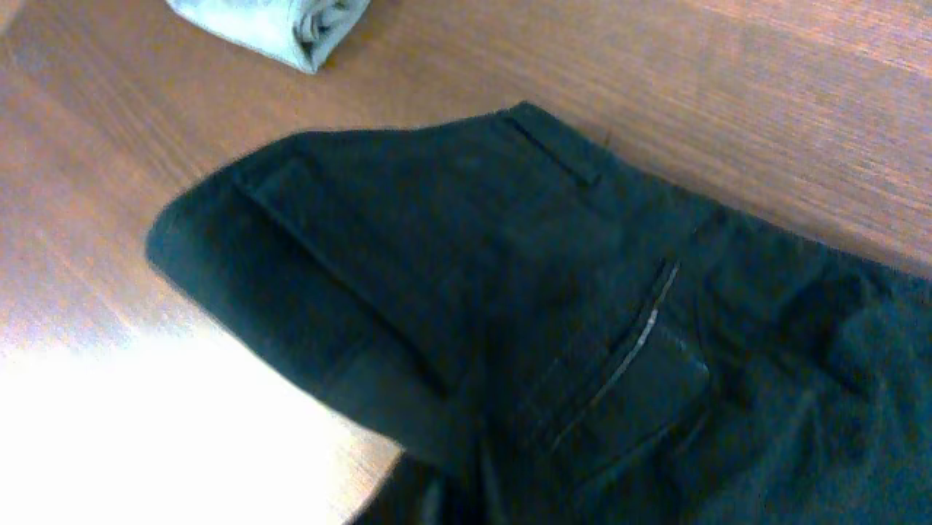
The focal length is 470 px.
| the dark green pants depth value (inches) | 10.9 |
